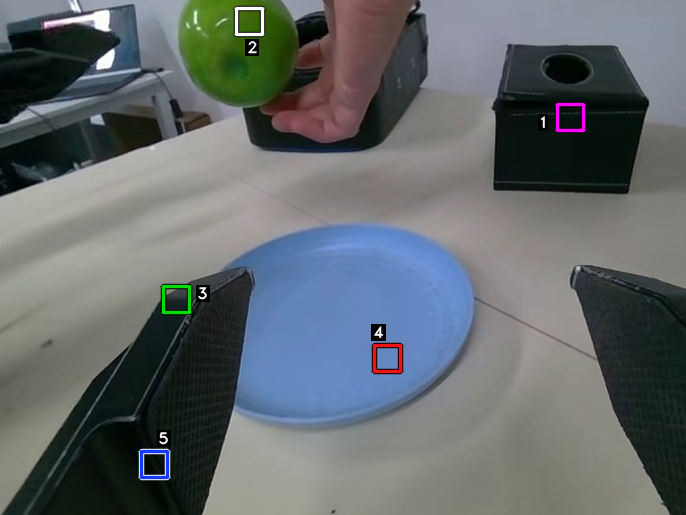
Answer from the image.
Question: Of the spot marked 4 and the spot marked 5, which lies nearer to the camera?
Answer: spot marked 5

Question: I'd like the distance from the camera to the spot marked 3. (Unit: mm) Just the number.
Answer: 76

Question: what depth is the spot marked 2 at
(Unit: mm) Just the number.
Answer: 245

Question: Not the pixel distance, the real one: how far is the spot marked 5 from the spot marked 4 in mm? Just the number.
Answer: 227

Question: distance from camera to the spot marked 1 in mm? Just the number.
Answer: 382

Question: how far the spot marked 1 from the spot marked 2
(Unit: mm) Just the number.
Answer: 277

